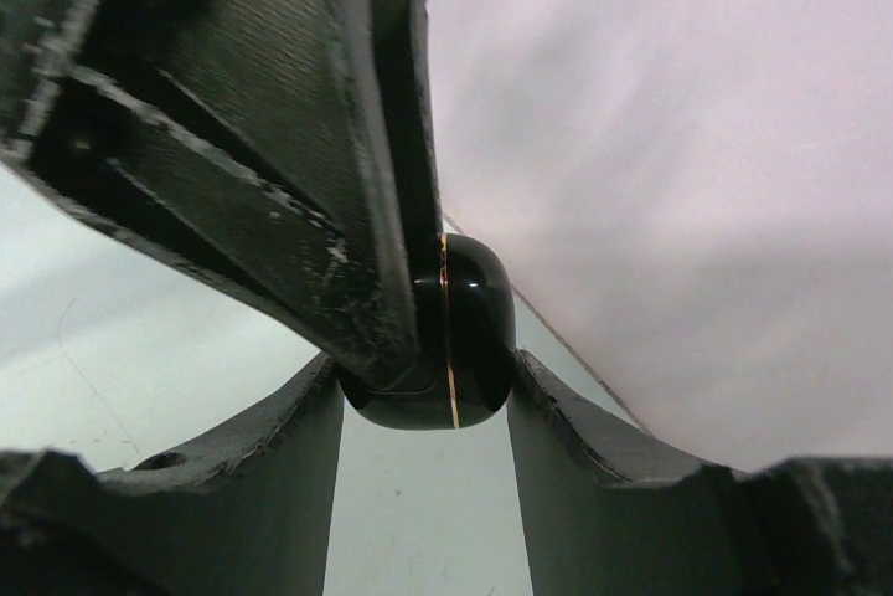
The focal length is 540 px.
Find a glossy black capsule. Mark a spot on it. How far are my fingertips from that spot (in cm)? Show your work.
Where the fingertips would meet: pixel (426, 361), depth ≈ 14.9 cm
Glossy black capsule: pixel (452, 394), depth ≈ 12.6 cm
Forward = object depth - fingertip depth = 12.6 - 14.9 = -2.3 cm
Right of the fingertips ≈ 0.6 cm
Down from the fingertips ≈ 0.5 cm
Total distance = √(forward² + right² + down²) = √((-2.3)² + 0.6² + 0.5²) = 2.4 cm
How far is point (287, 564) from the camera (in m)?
0.084
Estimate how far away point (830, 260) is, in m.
0.378
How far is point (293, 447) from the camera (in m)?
0.088
